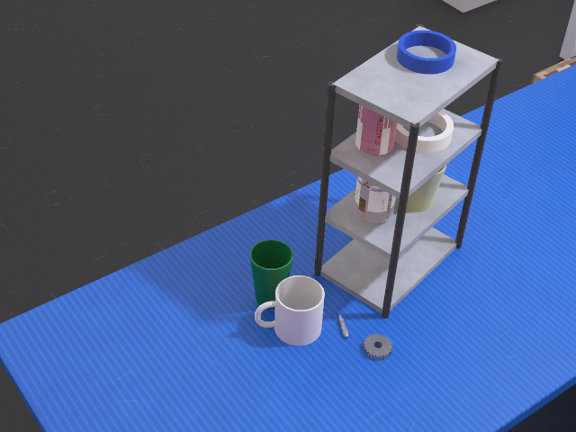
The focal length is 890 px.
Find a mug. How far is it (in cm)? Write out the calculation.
Pixel: (292, 320)
Edges: (278, 336), (315, 280)
Size in the image = √((315 − 278)² + (336 − 280)²) = 67 px
Physical size ≈ 11.5 cm
Distance from the camera = focal length × physical size ÷ size in the image = 890 × 11.5 ÷ 67 = 152.8 cm
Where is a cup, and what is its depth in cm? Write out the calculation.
Pixel: (271, 259)
Edges: (252, 273), (290, 268)
Size in the image = √((290 − 252)² + (273 − 268)²) = 38 px
Physical size ≈ 6.6 cm
Distance from the camera = focal length × physical size ÷ size in the image = 890 × 6.6 ÷ 38 = 154.6 cm
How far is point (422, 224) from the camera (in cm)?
151.5
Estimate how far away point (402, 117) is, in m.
1.286
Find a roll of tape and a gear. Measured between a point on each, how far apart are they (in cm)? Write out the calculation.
Roll of tape: at (425, 62), depth ≈ 135.9 cm
Gear: at (379, 342), depth ≈ 149.6 cm
Offset across the image ≈ 45.3 cm
Depth offset = 149.6 − 135.9 = 13.7 cm
Total distance = √(offset across the image² + depth offset²) = √(45.3² + 13.7²) = 47.3 cm
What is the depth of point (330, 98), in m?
1.355
